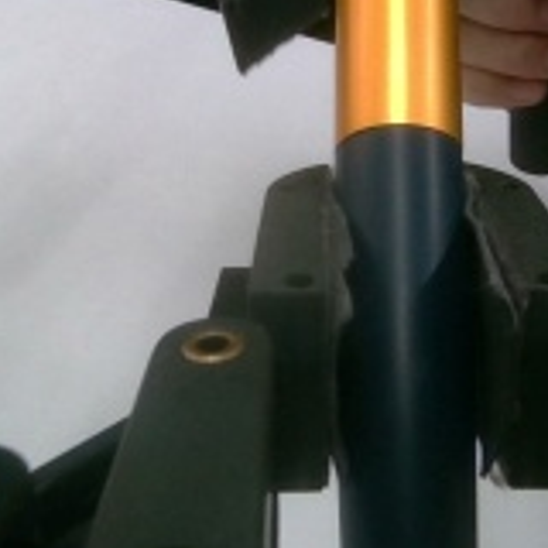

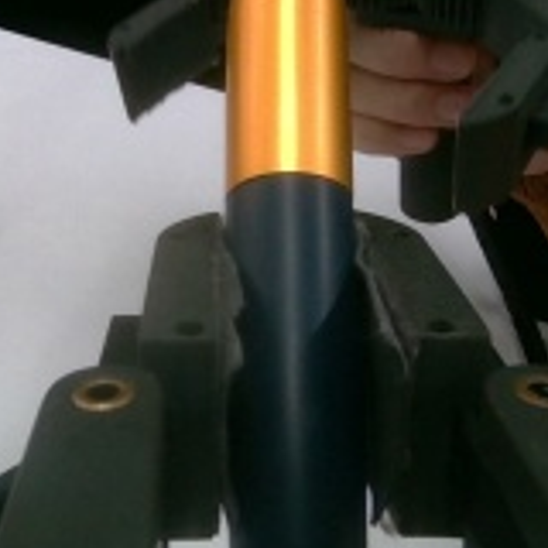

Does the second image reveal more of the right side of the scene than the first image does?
yes
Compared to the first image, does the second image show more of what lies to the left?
no
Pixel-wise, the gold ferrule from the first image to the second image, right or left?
left
